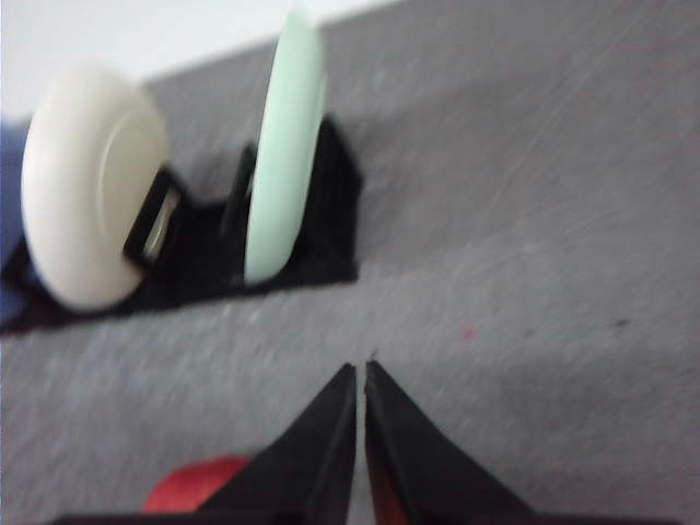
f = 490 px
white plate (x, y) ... 93,185
